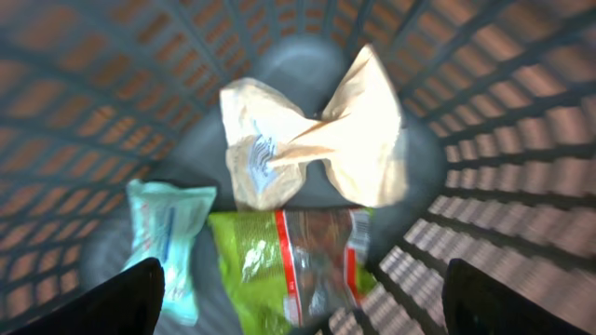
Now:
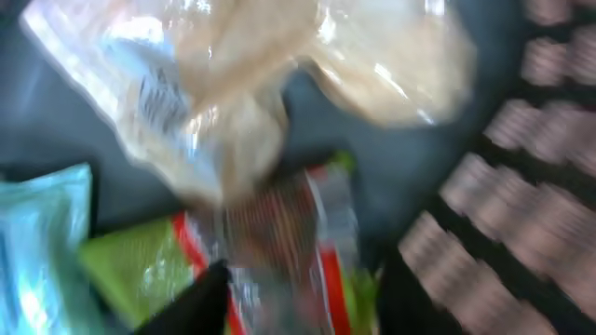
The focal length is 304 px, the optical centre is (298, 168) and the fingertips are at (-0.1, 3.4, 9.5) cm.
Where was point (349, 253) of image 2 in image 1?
[361, 254]
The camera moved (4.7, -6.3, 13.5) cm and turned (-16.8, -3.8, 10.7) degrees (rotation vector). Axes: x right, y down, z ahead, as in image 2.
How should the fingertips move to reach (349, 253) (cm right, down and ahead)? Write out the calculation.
In image 1: (361, 254)
Lens distortion: small
With the camera's turn undone = (361, 254) rotated by (16.8, 3.8, -10.7) degrees = (386, 149)
Disparity in y = 149 - 253 = -104 px
Pixels from centre = 149 - 168 = -19 px
Depth = (focal length · move down - pixels from centre · move ahead) / disparity = (304 · (-6.3) - (-19) · 13.5) / (-104) = (-1915.2 - (-256.5)) / (-104) = -1658.7 / (-104) = 15.9 cm
Right of the camera = (x - centre x) · depth / focal length = (349 - 298) · 15.9 / 304 = 2.7 cm
Down from the camera = (y - centre y) · depth / focal length = (253 - 168) · 15.9 / 304 = 4.4 cm
From the fingertips = (right, down, depth) - fingertips = (2.7, 4.4, 15.9) - (-0.1, 3.4, 9.5) = (2.8, 1.0, 6.4) cm
Is that point where the fingertips would close? no
